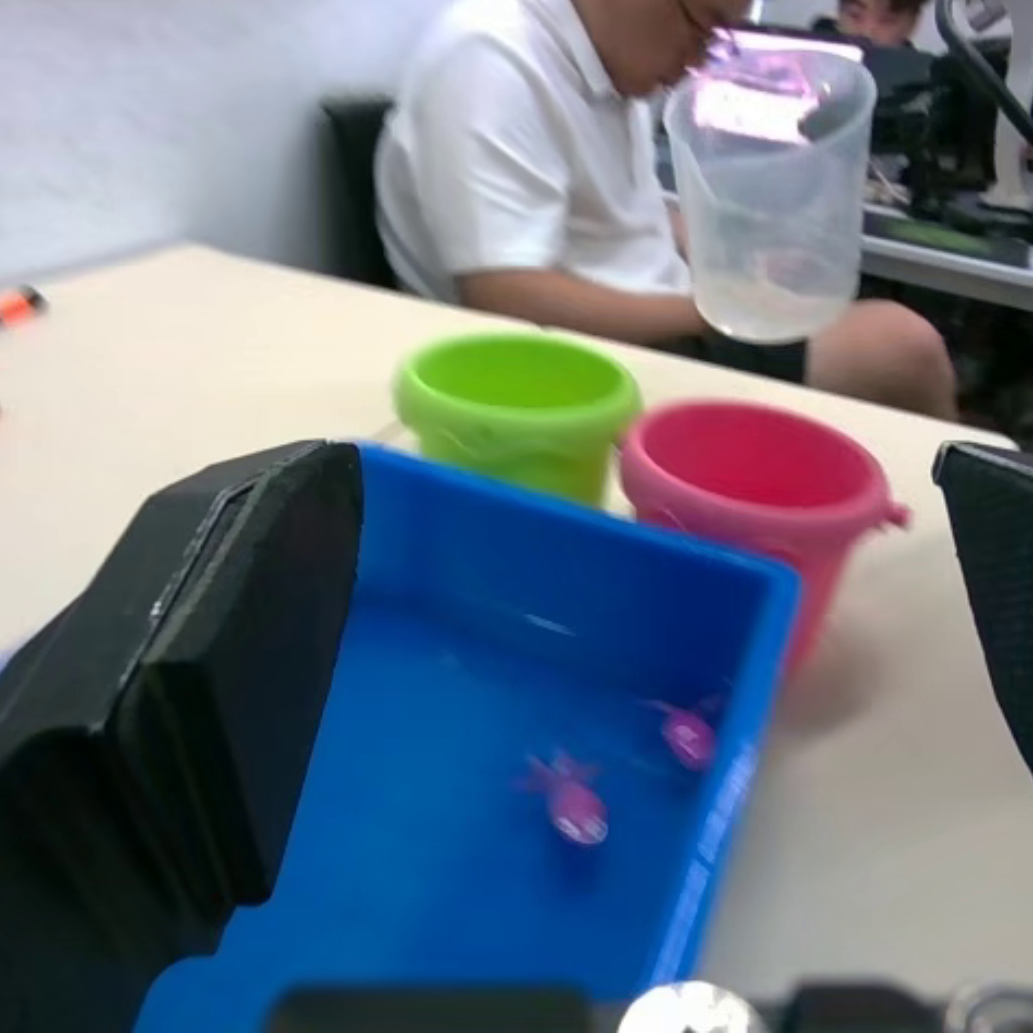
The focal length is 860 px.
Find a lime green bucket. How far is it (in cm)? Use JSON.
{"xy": [478, 417], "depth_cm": 35.6}
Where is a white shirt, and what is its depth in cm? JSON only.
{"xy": [513, 162], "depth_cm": 85.1}
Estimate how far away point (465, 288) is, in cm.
88.5
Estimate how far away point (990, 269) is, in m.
1.084
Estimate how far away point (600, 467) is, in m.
0.380
